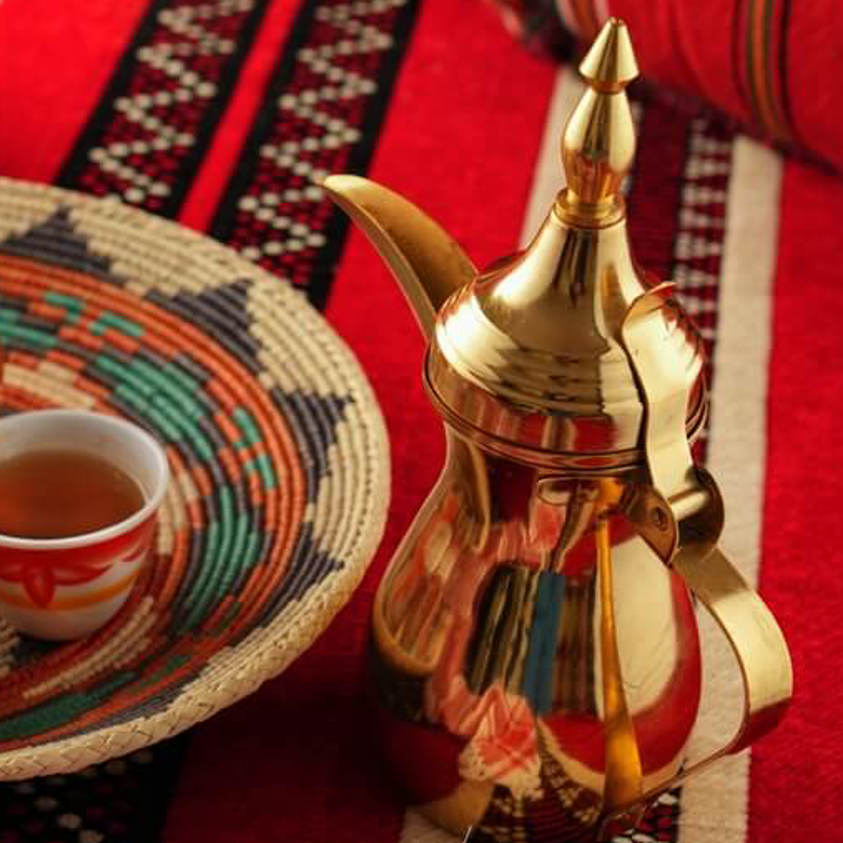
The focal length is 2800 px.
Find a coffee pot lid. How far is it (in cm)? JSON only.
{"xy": [567, 308], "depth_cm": 67.6}
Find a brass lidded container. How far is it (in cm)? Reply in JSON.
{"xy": [557, 517], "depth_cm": 69.9}
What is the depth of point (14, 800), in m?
0.762
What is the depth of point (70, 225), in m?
0.945
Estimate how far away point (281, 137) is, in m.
1.076
